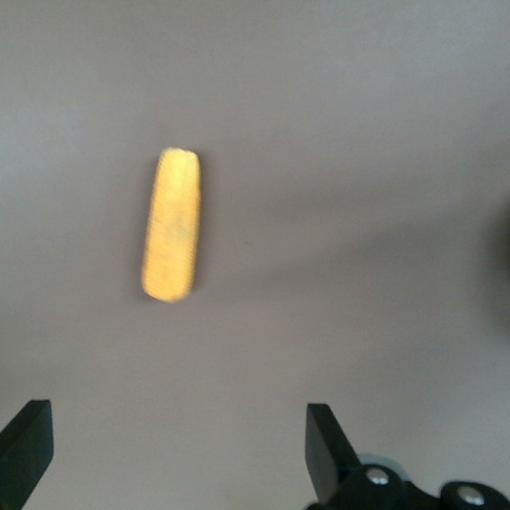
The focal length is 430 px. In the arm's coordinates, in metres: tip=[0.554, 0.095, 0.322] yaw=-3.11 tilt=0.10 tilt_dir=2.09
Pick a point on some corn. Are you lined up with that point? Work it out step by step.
Corn: pixel (172, 223)
Spot straight below the gripper: (184, 257)
Error right in the picture ≈ -0.011 m
Error up in the picture ≈ 0.035 m
Picture right, in the arm's axes = (cos(yaw), sin(yaw)) = (cos(-3.11), sin(-3.11)) = (-1.000, -0.032)
Picture up, in the arm's axes = (-sin(yaw), cos(yaw)) = (0.032, -1.000)
Move = error right × picture right + error up × picture up = -0.011 × (-1.000, -0.032) + 0.035 × (0.032, -1.000) = (0.012, -0.035) m
Target = tip + move = (0.554, 0.095) + (0.012, -0.035) = (0.566, 0.060) m
Length of the move = √(0.012² + (-0.035)²) = 0.037 m
Lined up (within 0.02 m)? 0.037 ≥ 0.02, so no
